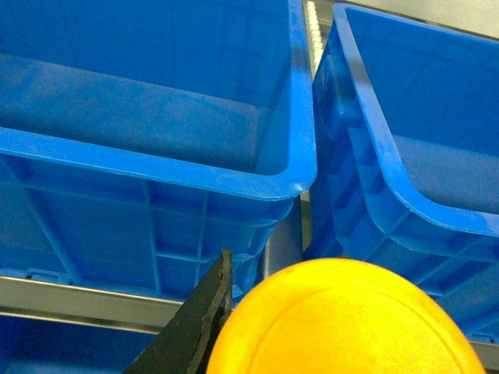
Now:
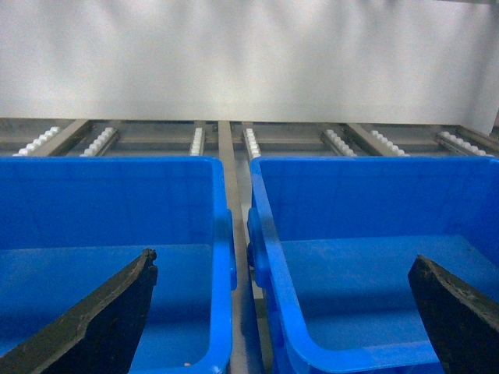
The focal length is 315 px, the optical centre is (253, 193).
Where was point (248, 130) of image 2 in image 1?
[309, 3]
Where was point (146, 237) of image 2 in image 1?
[187, 80]
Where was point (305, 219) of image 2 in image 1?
hidden
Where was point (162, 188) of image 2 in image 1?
[219, 18]
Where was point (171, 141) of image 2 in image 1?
out of view
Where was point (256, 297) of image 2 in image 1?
hidden
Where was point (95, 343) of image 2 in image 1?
on the gripper
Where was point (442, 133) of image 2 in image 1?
out of view
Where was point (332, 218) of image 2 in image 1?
[399, 108]
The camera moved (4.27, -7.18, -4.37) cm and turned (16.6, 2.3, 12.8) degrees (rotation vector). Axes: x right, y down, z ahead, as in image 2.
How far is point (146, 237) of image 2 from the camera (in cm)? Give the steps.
In image 1: (187, 80)
Lens distortion: small
Corrected for the turn = (187, 80) rotated by (-16.6, -2.3, -12.8) degrees = (165, 192)
Parallax in y = 192 - 237 = -45 px
Pixels from centre = 192 - 193 = -1 px
Depth = (focal length * move down - pixels from centre * move ahead) / parallax = (315 * (-7.18) - (-1) * (-4.37)) / (-45) = (-2261.7 - 4.37) / (-45) = -2266.07 / (-45) = 50.4 cm
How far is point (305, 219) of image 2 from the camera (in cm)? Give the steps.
In image 1: hidden, so can't triangulate
Depth ≈ 51.9 cm
